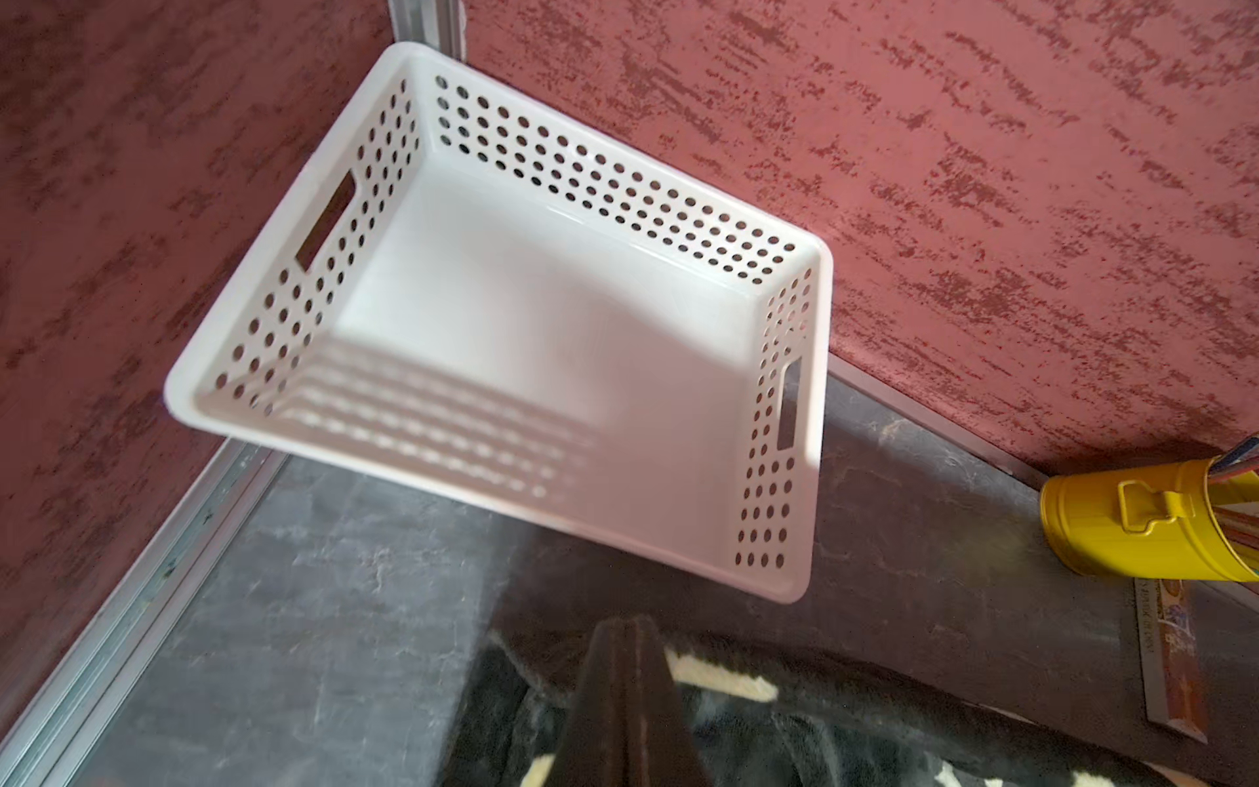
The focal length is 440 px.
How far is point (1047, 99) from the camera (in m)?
0.226
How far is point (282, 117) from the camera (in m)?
0.241
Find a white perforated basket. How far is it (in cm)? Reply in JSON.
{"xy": [539, 337], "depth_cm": 34.2}
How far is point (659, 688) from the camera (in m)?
0.072
